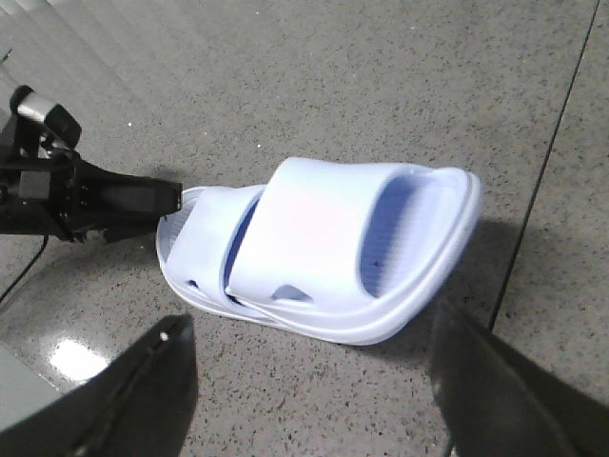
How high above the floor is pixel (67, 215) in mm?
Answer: 96 millimeters.
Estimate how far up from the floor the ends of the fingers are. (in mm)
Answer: 171 millimeters.
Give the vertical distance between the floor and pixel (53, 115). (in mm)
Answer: 135 millimeters.
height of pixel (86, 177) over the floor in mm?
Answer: 104 millimeters.
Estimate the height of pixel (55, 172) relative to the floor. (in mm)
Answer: 127 millimeters.
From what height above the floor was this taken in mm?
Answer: 272 millimeters.
